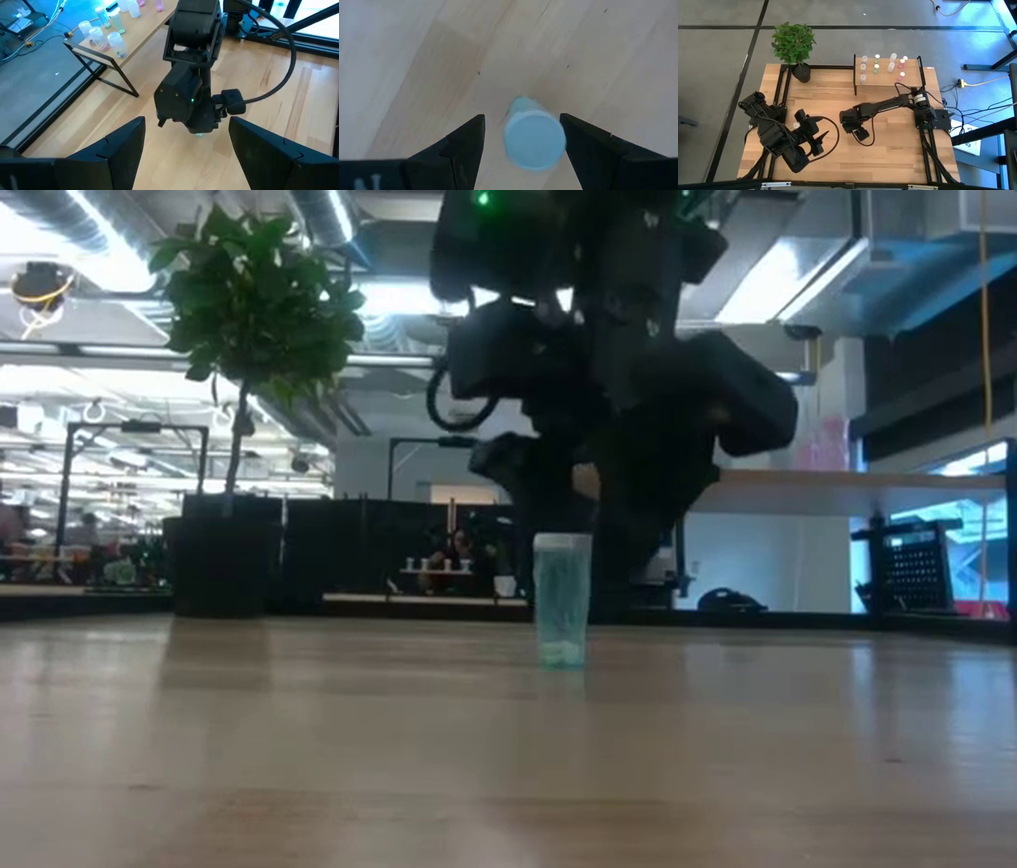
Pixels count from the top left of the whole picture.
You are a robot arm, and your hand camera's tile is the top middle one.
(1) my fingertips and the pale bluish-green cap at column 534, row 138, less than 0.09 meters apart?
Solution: yes
